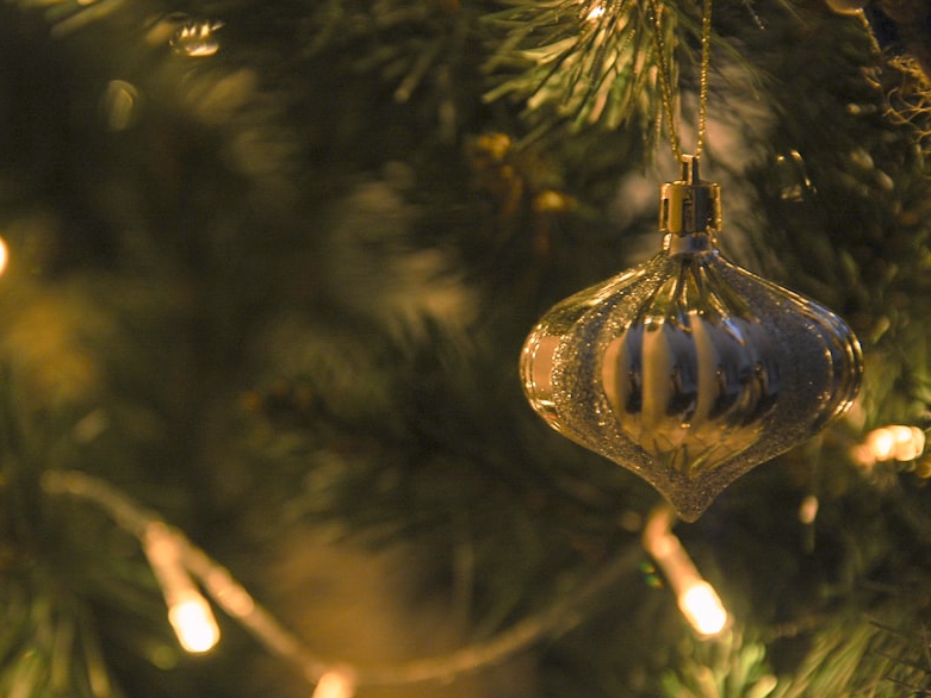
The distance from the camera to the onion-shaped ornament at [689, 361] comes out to 31 cm.
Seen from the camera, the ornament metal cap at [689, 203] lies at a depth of 32 cm.
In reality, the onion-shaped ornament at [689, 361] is 7 cm wide.
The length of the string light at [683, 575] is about 3 cm.
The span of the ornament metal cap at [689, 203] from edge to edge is 1 cm.
